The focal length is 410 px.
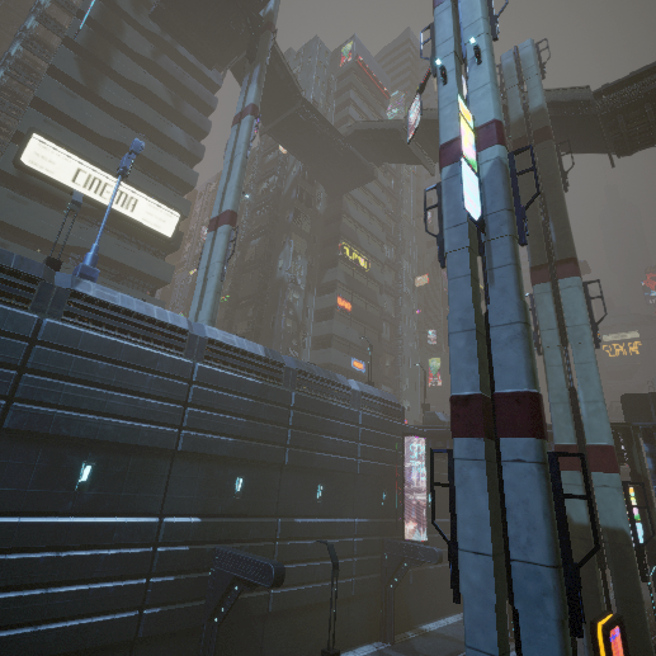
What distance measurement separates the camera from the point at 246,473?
19.0 meters

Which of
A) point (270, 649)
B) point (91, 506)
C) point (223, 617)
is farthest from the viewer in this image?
point (270, 649)

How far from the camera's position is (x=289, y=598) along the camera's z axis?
19544 millimetres

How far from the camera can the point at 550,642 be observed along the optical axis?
8693 millimetres

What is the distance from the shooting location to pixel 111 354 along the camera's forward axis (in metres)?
14.9

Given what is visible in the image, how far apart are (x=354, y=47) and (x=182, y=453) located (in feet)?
196

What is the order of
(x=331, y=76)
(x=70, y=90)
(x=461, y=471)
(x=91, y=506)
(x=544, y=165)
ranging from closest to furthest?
(x=461, y=471) → (x=91, y=506) → (x=544, y=165) → (x=70, y=90) → (x=331, y=76)

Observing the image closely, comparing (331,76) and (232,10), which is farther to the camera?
(331,76)

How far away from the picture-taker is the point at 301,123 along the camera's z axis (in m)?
36.9

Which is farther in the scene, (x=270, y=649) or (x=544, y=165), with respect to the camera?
(x=544, y=165)

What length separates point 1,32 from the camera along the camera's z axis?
46931 mm

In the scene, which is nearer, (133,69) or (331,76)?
(133,69)

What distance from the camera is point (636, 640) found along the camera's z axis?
51.9 feet

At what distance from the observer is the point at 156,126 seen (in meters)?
30.9

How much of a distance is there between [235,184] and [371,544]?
75.5 ft

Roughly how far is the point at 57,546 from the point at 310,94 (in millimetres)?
49664

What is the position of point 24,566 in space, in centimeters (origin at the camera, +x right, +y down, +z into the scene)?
(-897, 698, 1220)

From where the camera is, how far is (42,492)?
12918 millimetres

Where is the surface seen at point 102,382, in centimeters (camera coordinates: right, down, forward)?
(-816, 191, 1450)

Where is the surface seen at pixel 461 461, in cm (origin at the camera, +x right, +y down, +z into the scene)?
(336, 333, 1075)

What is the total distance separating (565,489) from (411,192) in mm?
57559

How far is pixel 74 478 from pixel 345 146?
36.5 metres

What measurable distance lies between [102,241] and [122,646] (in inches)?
873
